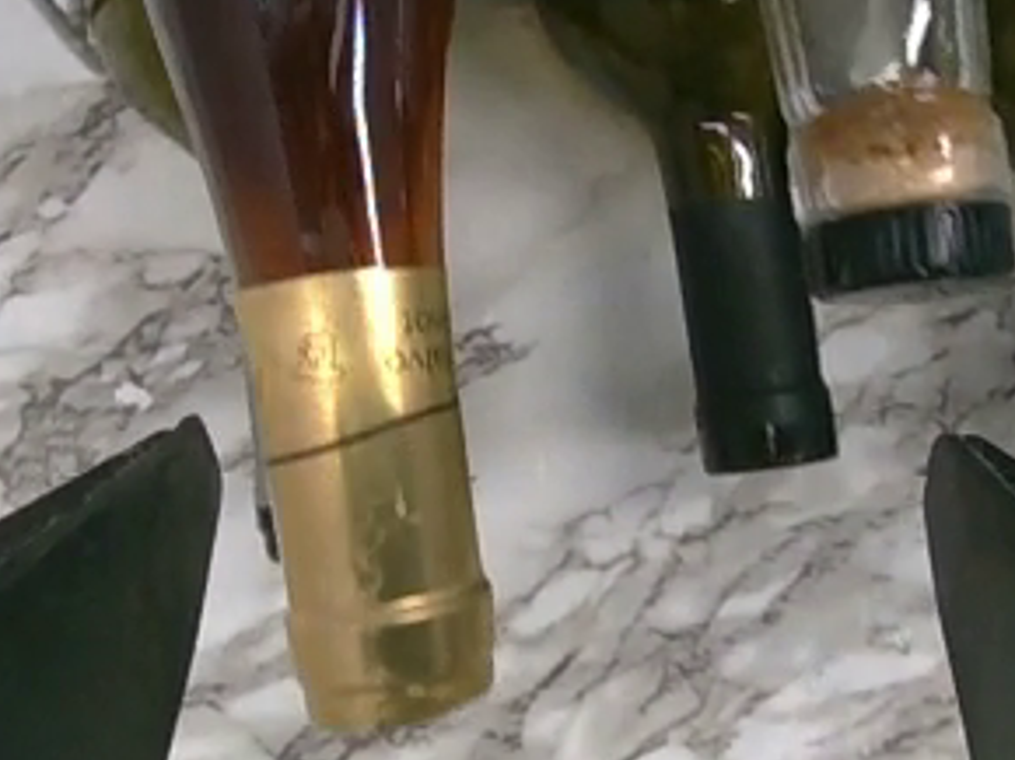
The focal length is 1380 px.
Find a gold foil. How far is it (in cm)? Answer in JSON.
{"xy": [351, 348], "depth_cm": 18.5}
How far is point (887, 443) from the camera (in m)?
0.349
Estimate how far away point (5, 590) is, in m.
0.100
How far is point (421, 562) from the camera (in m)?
0.187
